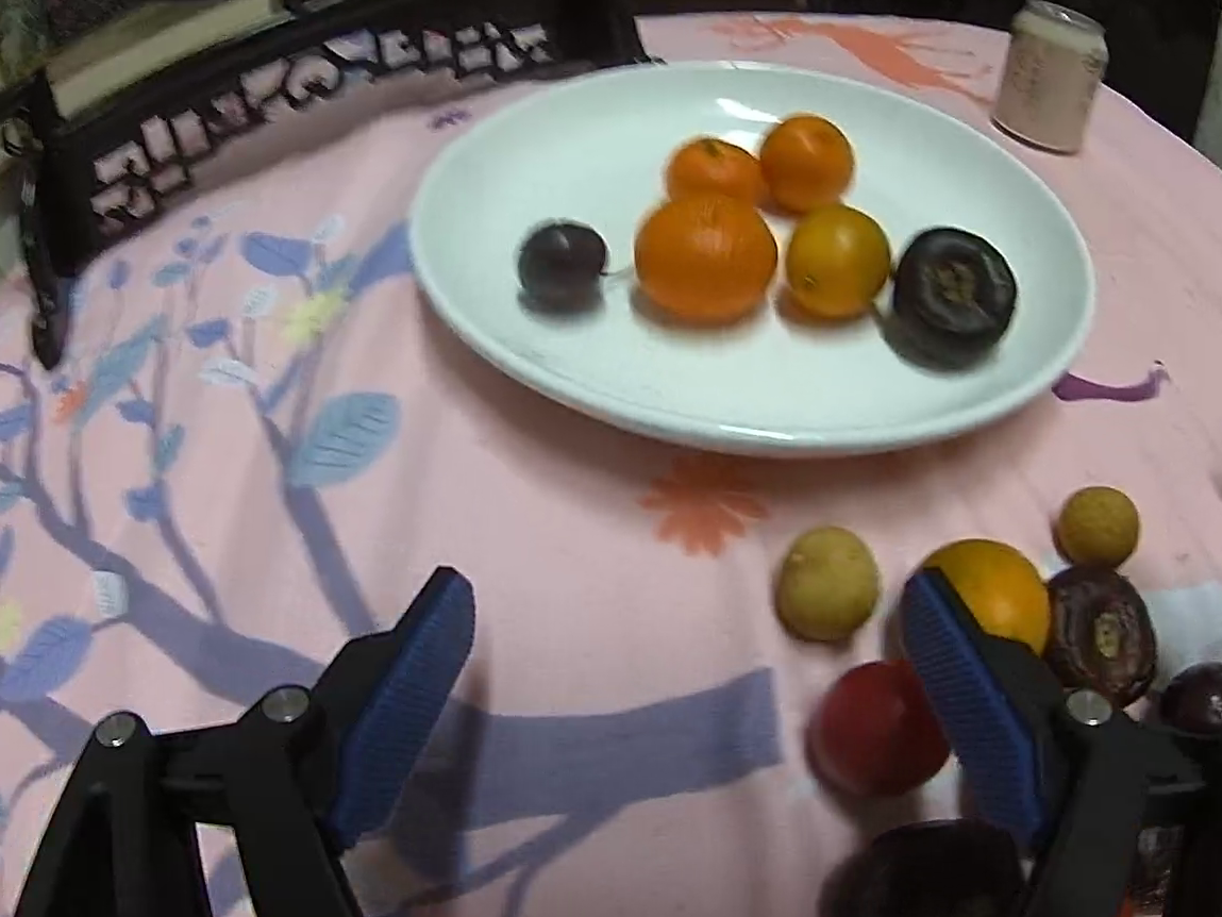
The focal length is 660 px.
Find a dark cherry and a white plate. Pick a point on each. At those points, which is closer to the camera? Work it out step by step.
Dark cherry: at (564, 259), depth ~ 20.7 cm
White plate: at (581, 152), depth ~ 28.3 cm
Depths: 20.7 < 28.3
Answer: dark cherry
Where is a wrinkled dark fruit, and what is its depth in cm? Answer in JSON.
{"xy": [918, 912], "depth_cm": 8.8}
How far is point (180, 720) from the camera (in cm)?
11.8
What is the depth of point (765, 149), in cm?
24.6
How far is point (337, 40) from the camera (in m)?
0.290
